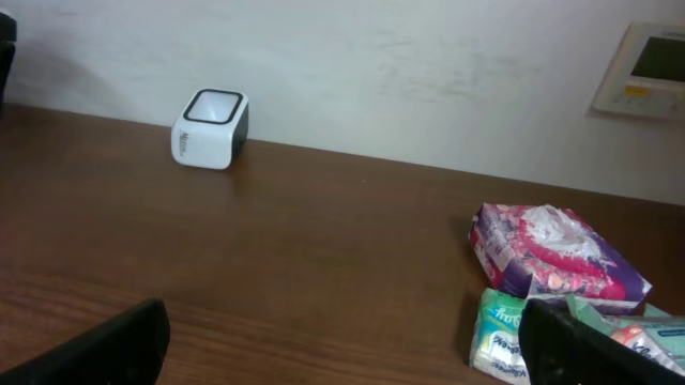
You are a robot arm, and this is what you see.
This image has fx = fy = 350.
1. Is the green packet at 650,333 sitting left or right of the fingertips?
Right.
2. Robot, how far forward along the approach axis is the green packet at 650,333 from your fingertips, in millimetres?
129mm.
